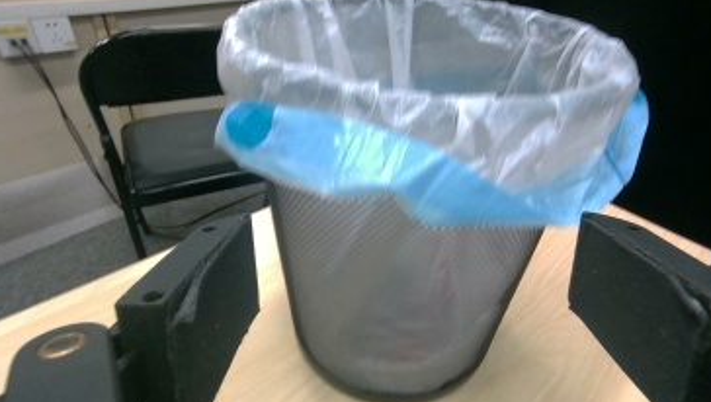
<question>Please determine how far apart the wall socket at [38, 36] and the bin at [399, 299] are. Reply in plain English.</question>
<answer>Somewhere around 1366 millimeters.</answer>
<question>I'd like the distance from the camera to the point at [688, 69]. Reply in plain English.</question>
<answer>It's roughly 1016 millimeters from the lens.</answer>
<question>Depth of the bin at [399, 299] from the viewer? Reply in plain English.</question>
<answer>The bin at [399, 299] sits about 261 millimeters away.</answer>
<question>Can you tell how far the wall socket at [38, 36] is from the camera? Reply in plain English.</question>
<answer>That's 1178 millimeters.</answer>
<question>how far between the point at [104, 237] and the point at [57, 104]
Reply in plain English.</question>
<answer>Approximately 470 millimeters.</answer>
<question>Does the point at [626, 18] appear deeper in the image than the point at [104, 237]? True or false?</question>
<answer>False</answer>
